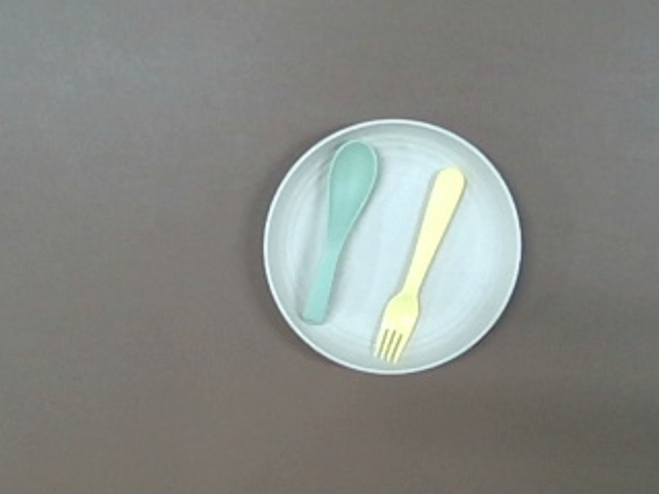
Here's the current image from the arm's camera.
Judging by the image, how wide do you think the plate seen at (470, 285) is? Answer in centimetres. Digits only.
20
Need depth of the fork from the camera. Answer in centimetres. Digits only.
64
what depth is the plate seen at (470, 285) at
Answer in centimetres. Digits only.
64
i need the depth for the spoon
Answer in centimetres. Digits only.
62
